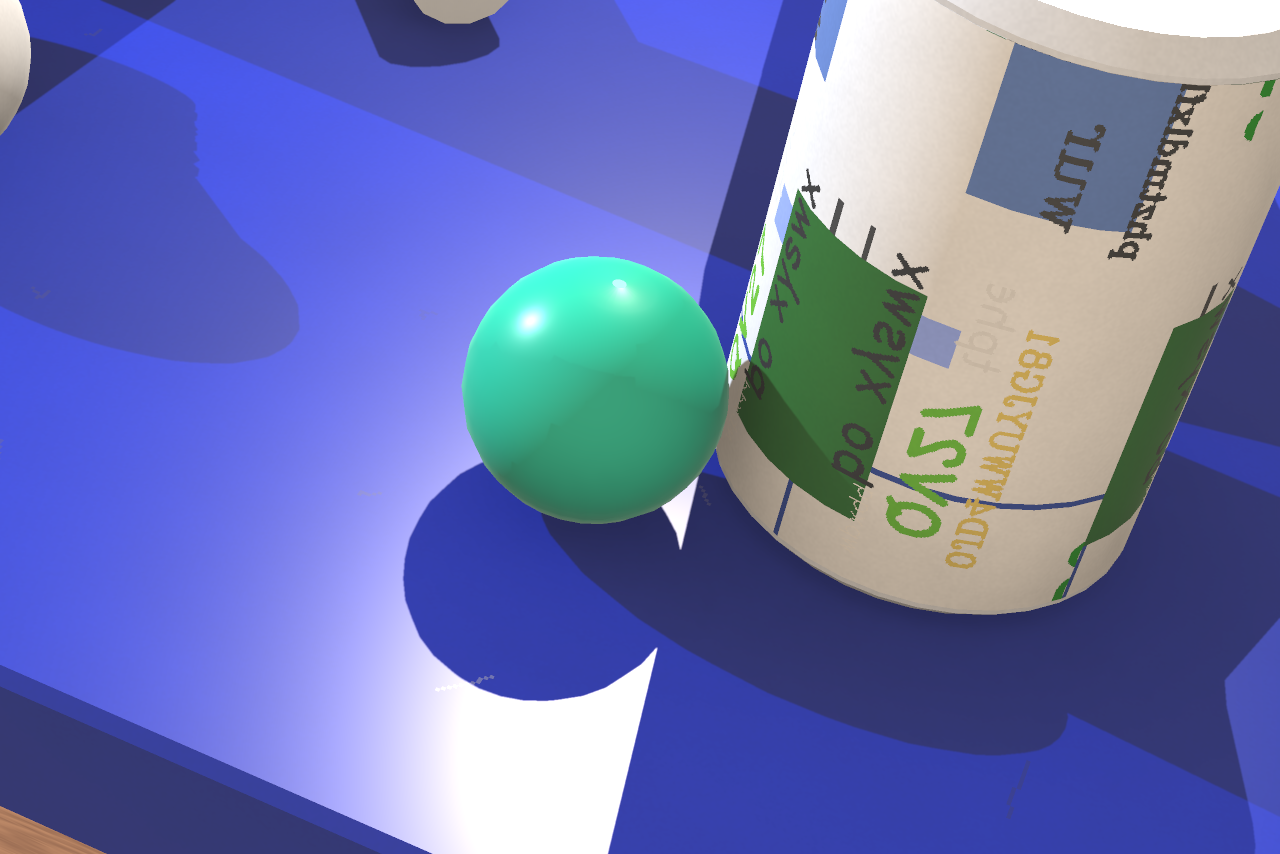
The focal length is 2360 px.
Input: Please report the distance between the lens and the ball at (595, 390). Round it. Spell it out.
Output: Thirty-six centimetres
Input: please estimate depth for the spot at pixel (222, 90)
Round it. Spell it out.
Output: Forty-six centimetres
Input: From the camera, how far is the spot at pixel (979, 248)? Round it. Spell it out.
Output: Thirty-four centimetres
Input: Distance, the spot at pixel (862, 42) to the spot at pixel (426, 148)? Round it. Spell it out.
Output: Fourteen centimetres
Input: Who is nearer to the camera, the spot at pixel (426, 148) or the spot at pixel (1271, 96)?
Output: The spot at pixel (1271, 96)
